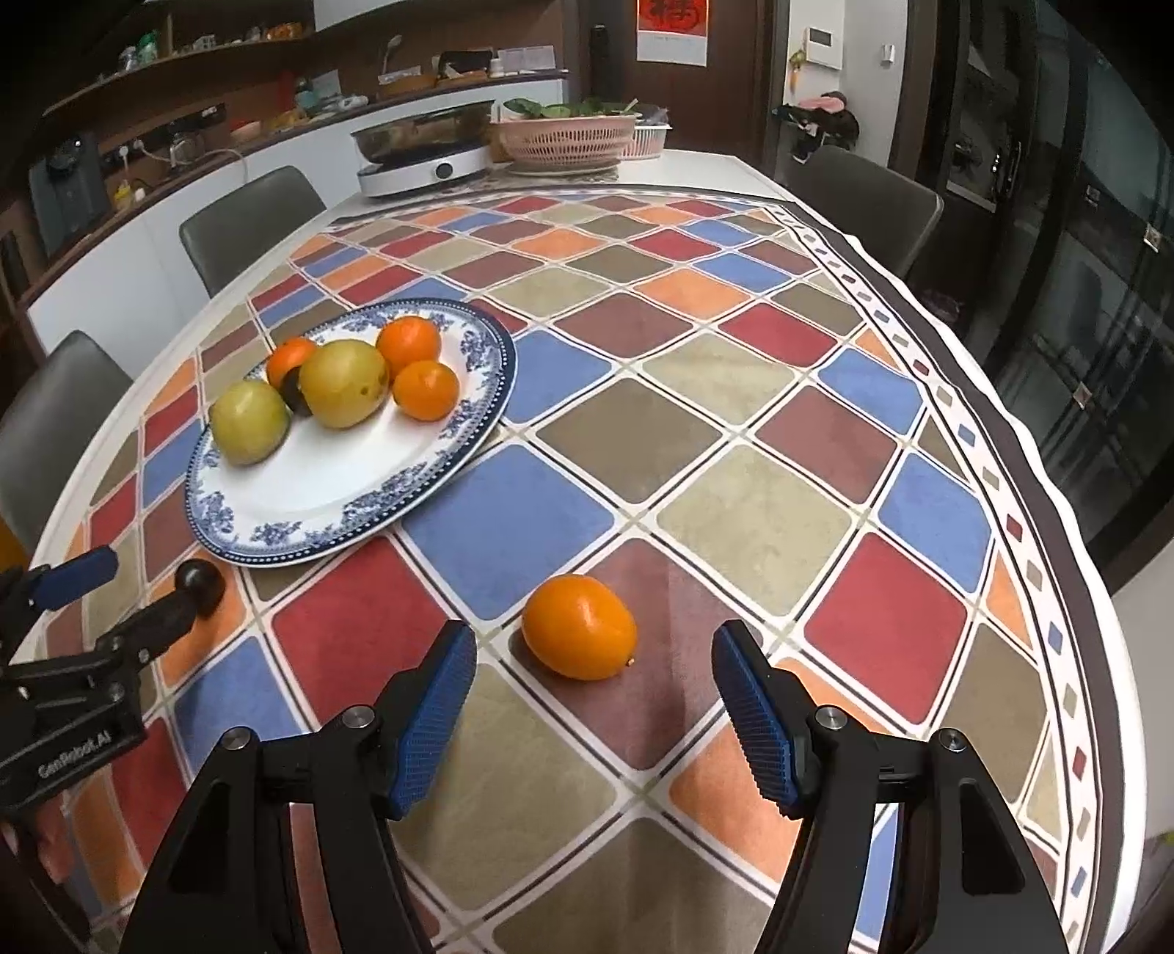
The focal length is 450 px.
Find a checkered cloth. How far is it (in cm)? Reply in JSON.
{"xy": [734, 514], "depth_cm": 18.5}
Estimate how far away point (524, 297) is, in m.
0.303
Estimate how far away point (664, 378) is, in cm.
24.1
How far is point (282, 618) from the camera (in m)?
0.155
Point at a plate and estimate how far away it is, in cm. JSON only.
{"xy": [439, 470], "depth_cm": 18.3}
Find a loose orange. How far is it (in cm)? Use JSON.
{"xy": [579, 628], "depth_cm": 13.1}
